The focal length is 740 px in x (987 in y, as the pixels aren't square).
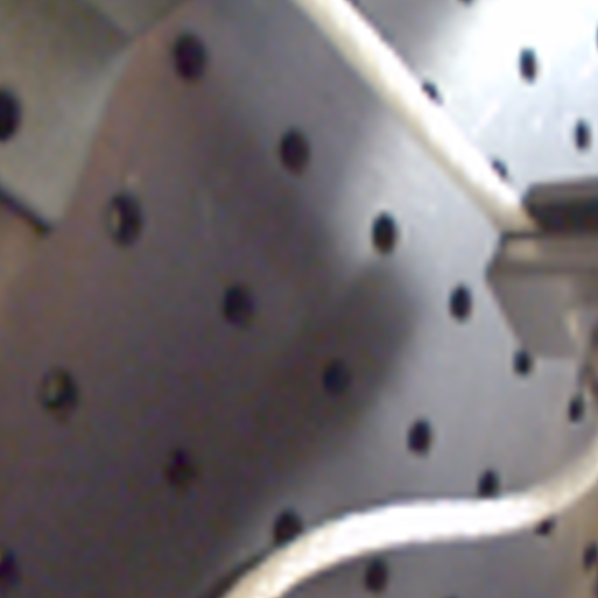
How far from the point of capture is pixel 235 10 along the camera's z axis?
13.2cm

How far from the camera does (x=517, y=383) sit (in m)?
0.17

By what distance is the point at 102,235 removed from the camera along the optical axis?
121mm

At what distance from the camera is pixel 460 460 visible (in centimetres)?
16.6

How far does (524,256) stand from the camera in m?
0.12

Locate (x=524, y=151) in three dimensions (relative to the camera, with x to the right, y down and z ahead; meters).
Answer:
(0.055, -0.027, 0.173)

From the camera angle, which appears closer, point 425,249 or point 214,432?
point 214,432

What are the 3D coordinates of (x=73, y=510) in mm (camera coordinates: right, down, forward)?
(-38, 27, 120)

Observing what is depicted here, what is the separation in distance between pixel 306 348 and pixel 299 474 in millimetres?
19

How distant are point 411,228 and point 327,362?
0.094 ft

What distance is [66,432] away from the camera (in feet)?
0.39

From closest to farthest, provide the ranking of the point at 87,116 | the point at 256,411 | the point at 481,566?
the point at 87,116 → the point at 256,411 → the point at 481,566

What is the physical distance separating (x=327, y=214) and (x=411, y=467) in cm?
4.6

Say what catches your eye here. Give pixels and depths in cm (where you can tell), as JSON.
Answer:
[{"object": "cable", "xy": [348, 38]}, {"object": "clip", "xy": [52, 24], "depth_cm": 11.1}]

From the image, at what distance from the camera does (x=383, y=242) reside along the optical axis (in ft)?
0.53

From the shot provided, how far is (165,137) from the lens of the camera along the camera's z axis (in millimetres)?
126

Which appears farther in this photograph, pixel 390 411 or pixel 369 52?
pixel 390 411
